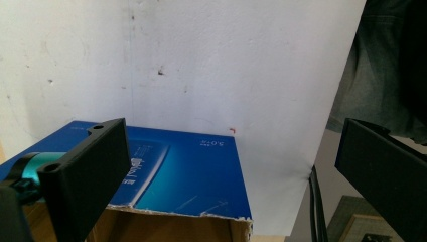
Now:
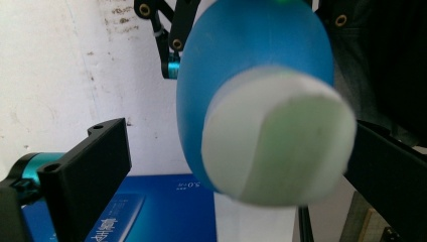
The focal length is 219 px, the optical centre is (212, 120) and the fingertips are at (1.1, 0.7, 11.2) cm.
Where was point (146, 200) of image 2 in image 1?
[170, 149]
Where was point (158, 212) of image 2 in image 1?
[184, 160]
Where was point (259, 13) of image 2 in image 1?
out of view
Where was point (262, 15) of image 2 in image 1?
out of view
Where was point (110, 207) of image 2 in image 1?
[134, 149]
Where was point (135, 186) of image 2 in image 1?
[159, 136]
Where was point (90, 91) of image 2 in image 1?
[128, 30]
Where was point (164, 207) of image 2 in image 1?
[190, 157]
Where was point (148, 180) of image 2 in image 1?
[172, 134]
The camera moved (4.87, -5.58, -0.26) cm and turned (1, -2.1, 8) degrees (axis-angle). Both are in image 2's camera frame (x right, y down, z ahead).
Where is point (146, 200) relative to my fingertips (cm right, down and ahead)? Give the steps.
In image 1: (170, 149)
Lens distortion: small
Without the rotation = (170, 149) rotated by (-1, 2.1, -8) degrees = (183, 158)
Parallax in y = 158 - 200 = -42 px
Pixels from centre = 158 - 120 = 38 px
Depth = (focal length × move down - pixels from centre × move ahead) / parallax = (219 × (-5.58) - 38 × (-0.26)) / (-42) = (-1222.02 - (-9.88)) / (-42) = -1212.14 / (-42) = 28.9 cm
Right of the camera = (x - centre x) × depth / focal length = (146 - 212) × 28.9 / 219 = -8.7 cm
Down from the camera = (y - centre y) × depth / focal length = (200 - 120) × 28.9 / 219 = 10.6 cm
From the fingertips = (right, down, depth) - fingertips = (-8.7, 10.6, 28.9) - (1.1, 0.7, 11.2) = (-9.8, 9.9, 17.7) cm
Is that point where the fingertips would close? no
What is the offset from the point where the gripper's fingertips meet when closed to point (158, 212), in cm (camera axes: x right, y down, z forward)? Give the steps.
In image 1: (184, 160)
Lens distortion: small
Without the rotation = (184, 160) rotated by (-1, 2.1, -8) degrees = (198, 167)
Parallax in y = 167 - 212 = -45 px
Pixels from centre = 167 - 120 = 47 px
Depth = (focal length × move down - pixels from centre × move ahead) / parallax = (219 × (-5.58) - 47 × (-0.26)) / (-45) = (-1222.02 - (-12.22)) / (-45) = -1209.8 / (-45) = 26.9 cm
Right of the camera = (x - centre x) × depth / focal length = (158 - 212) × 26.9 / 219 = -6.6 cm
Down from the camera = (y - centre y) × depth / focal length = (212 - 120) × 26.9 / 219 = 11.3 cm
From the fingertips = (right, down, depth) - fingertips = (-6.6, 11.3, 26.9) - (1.1, 0.7, 11.2) = (-7.7, 10.6, 15.7) cm
Is that point where the fingertips would close? no
